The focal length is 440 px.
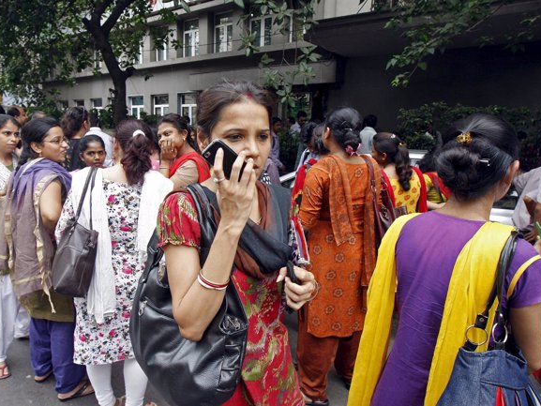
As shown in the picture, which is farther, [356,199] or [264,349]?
[356,199]

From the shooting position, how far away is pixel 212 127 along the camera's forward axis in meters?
1.38

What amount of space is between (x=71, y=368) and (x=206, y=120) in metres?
2.33

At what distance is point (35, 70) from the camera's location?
34.8 ft

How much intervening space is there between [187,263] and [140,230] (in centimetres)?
134

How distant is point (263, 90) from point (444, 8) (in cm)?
492

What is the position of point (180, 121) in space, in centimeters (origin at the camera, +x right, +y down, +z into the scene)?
(-79, -71, 380)

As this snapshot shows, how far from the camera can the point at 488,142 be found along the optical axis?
1.50 meters

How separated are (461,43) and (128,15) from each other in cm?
865

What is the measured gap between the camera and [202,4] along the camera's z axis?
16154mm

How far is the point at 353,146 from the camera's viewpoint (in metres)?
2.83

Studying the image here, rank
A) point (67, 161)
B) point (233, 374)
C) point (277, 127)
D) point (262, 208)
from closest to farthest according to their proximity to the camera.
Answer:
point (233, 374)
point (262, 208)
point (67, 161)
point (277, 127)

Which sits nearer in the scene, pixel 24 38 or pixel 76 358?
pixel 76 358

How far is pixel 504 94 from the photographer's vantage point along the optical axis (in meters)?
9.93

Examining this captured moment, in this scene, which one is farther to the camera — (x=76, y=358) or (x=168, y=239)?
(x=76, y=358)

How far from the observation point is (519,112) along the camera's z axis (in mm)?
8040

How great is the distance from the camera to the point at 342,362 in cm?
321

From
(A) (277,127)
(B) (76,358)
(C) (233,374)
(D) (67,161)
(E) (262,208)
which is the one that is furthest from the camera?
(A) (277,127)

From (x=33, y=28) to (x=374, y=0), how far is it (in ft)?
22.8

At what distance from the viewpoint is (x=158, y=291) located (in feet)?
4.20

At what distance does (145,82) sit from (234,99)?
64.1ft

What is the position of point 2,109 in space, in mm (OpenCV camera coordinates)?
(-4025, -1408, 6458)

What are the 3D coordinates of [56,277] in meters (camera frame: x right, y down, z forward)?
(-1.19, 0.41, 2.41)
